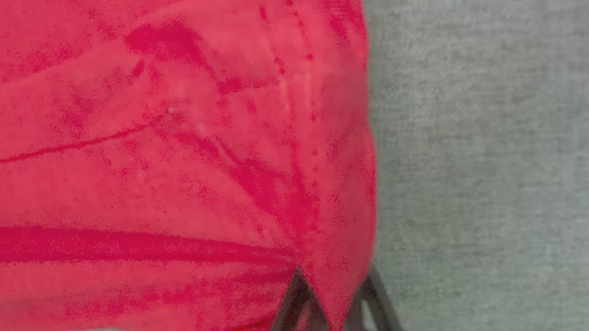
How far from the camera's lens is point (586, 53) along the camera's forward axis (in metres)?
0.12

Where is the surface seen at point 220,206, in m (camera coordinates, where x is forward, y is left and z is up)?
(0.118, 0.017, -0.010)

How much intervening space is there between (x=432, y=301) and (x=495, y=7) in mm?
72

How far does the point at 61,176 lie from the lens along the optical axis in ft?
0.41

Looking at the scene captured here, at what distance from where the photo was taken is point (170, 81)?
0.397 feet

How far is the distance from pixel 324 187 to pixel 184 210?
3.6 cm

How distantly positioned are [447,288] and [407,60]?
5.6 centimetres

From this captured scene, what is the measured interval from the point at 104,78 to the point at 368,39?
0.06 metres

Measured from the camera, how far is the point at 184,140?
12.0 cm

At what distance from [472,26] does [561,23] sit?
21 mm

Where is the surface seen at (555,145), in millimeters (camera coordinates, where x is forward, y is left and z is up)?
(118, -62, 5)

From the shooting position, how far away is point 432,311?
0.397 feet

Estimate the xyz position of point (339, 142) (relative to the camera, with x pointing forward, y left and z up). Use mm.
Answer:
(107, -9, 5)

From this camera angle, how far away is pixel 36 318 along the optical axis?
0.419 feet

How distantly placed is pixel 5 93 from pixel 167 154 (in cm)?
4.2

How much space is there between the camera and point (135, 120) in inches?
4.84

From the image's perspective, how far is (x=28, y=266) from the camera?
12.4 cm

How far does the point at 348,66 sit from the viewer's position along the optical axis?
0.11 metres
